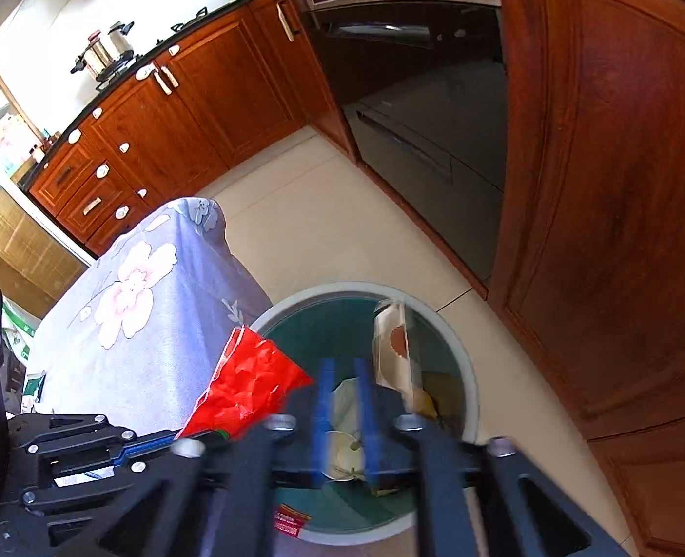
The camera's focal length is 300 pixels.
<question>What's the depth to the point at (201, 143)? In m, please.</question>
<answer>1.100</answer>
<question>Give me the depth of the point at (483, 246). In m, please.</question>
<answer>0.485</answer>
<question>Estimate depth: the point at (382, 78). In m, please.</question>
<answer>0.441</answer>
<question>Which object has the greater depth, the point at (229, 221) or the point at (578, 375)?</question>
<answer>point at (229, 221)</answer>
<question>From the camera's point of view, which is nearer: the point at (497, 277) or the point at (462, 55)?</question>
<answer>point at (462, 55)</answer>
